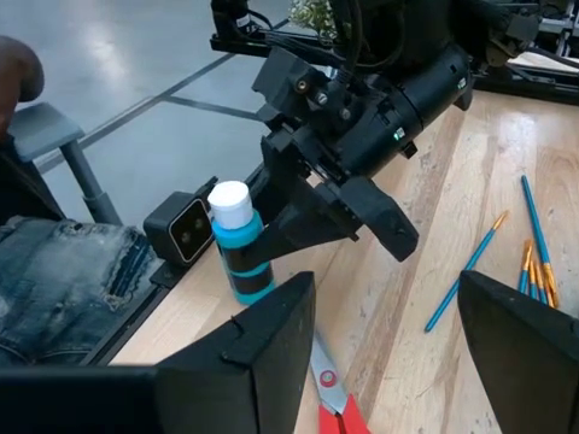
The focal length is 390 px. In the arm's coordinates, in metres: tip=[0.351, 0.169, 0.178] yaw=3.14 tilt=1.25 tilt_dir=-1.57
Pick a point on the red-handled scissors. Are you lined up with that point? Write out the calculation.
Red-handled scissors: at (337, 414)
Spot straight below the gripper: below the picture
Offset right in the picture ≈ -0.020 m
Offset up in the picture ≈ 0.040 m
Picture right, in the arm's axes = (cos(yaw), sin(yaw)) = (cos(3.14), sin(3.14)) = (-1.000, 0.002)
Picture up, in the arm's axes = (-sin(yaw), cos(yaw)) = (-0.002, -1.000)
Move = offset right · picture right + offset up · picture up = -0.020 · (-1.000, 0.002) + 0.040 · (-0.002, -1.000) = (0.020, -0.040) m
New position = tip + move = (0.351, 0.169) + (0.020, -0.040) = (0.371, 0.129) m
Distance to move = √(0.020² + (-0.040)²) = 0.045 m
Lined up (within 0.02 m)? 0.045 ≥ 0.02, so no
